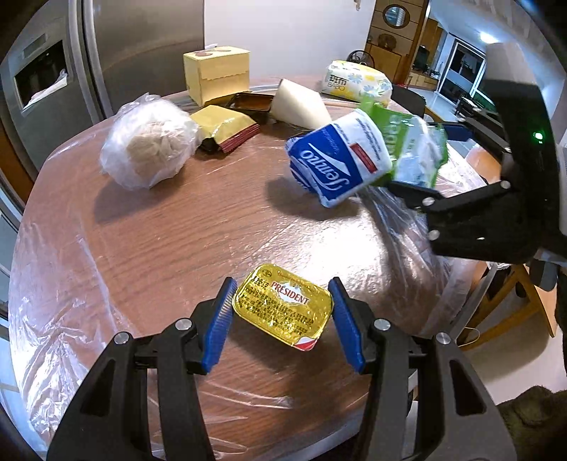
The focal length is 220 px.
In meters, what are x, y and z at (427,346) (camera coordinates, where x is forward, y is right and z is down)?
(0.061, 0.056, 0.044)

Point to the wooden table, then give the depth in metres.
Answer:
(149, 248), 0.134 metres

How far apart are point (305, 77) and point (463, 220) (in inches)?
15.90

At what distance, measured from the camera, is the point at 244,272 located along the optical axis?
133 millimetres

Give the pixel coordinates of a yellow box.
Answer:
[216,75]

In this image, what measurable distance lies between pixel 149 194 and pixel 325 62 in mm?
2324

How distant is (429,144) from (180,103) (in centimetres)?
32.1

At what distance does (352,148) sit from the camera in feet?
0.449

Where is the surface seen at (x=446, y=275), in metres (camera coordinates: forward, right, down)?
(0.142, 0.139, 0.036)

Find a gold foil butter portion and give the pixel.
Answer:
(284,309)

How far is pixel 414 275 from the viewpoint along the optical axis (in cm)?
14.1

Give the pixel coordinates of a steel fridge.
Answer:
(53, 71)

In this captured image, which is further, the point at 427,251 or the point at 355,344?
the point at 427,251

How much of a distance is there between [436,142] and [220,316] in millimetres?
198

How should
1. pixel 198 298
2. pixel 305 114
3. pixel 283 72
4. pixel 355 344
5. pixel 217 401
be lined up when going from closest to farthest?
pixel 355 344 → pixel 217 401 → pixel 198 298 → pixel 305 114 → pixel 283 72

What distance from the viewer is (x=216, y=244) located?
0.142 meters

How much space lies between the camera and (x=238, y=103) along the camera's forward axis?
235 millimetres

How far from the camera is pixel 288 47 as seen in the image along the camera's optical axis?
53.61 inches

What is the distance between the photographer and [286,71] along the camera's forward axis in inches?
61.74

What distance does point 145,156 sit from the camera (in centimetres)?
12.5

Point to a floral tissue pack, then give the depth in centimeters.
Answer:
[358,82], 28.1 centimeters

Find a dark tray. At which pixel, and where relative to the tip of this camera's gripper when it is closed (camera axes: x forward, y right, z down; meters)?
(248,103), offset (0.111, -0.042, -0.199)

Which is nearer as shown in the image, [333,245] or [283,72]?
[333,245]
